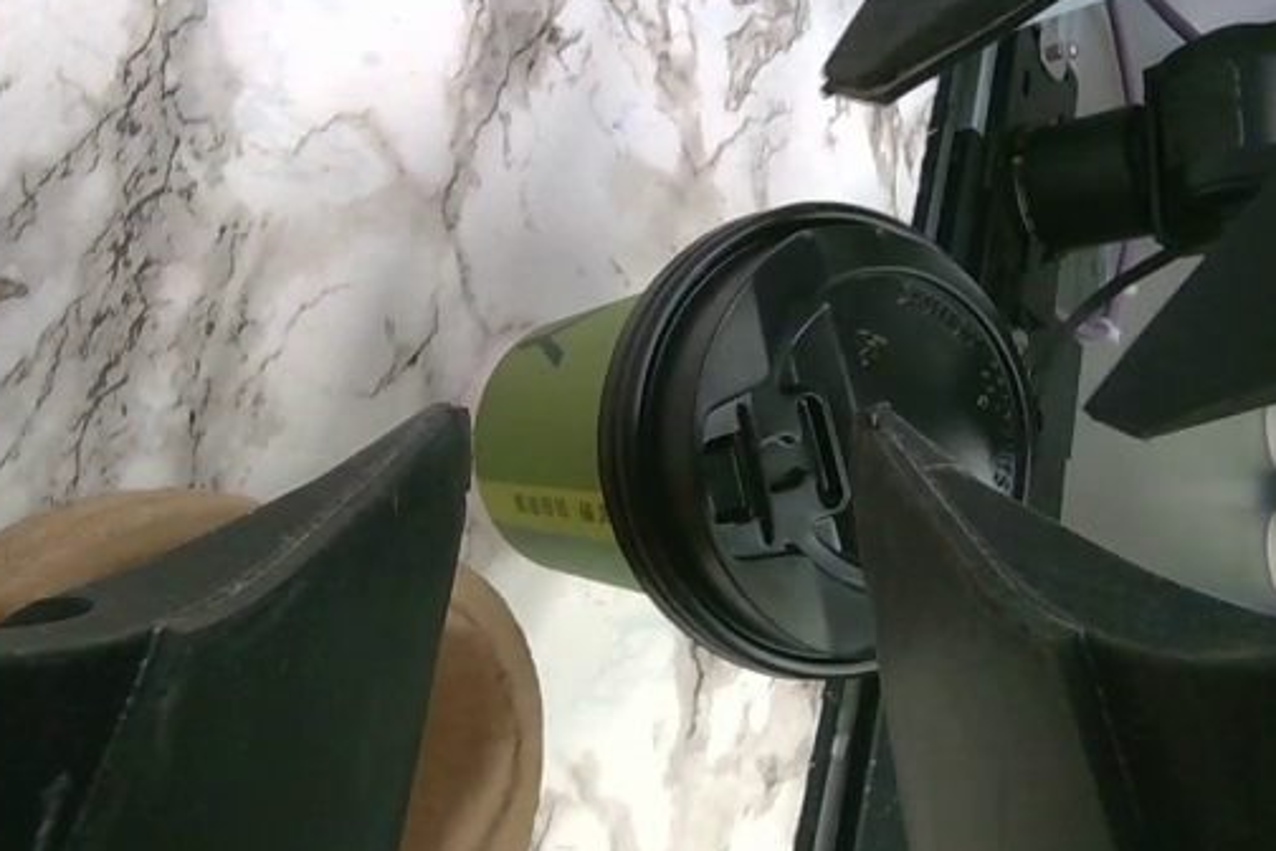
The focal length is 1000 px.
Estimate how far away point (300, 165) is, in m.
0.234
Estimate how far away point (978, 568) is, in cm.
8.6
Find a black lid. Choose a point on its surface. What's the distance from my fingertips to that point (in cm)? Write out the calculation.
Where the fingertips would meet: at (658, 431), depth ≈ 14.9 cm
Black lid: at (803, 317), depth ≈ 17.7 cm
Ahead = object depth - fingertip depth = 17.7 - 14.9 = 2.8 cm
Right of the fingertips ≈ 2.5 cm
Down from the fingertips ≈ -1.7 cm
Distance = √(ahead² + right² + down²) = √(2.8² + 2.5² + (-1.7)²) = 4.1 cm
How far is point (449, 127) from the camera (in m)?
0.265
